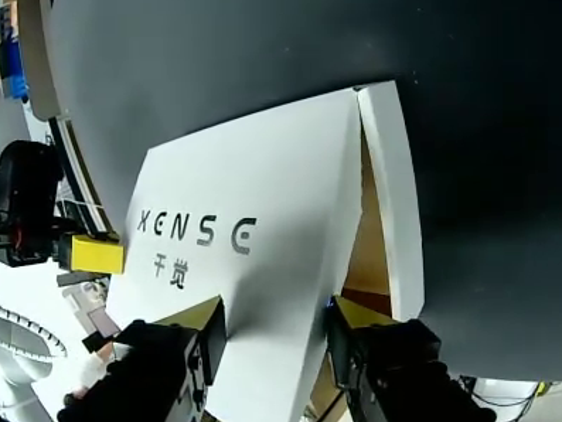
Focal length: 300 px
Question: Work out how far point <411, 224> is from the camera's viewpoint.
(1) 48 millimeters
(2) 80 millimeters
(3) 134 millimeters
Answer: (3)

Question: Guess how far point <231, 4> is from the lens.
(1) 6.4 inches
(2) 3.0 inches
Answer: (1)

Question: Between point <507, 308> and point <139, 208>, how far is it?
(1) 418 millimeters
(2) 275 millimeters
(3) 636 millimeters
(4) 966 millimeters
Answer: (2)

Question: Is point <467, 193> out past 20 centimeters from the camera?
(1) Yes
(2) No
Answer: (2)

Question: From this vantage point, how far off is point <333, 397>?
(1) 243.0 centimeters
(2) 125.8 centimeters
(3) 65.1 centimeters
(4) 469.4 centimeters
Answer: (2)

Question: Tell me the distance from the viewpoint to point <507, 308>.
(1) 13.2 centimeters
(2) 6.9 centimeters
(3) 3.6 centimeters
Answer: (1)

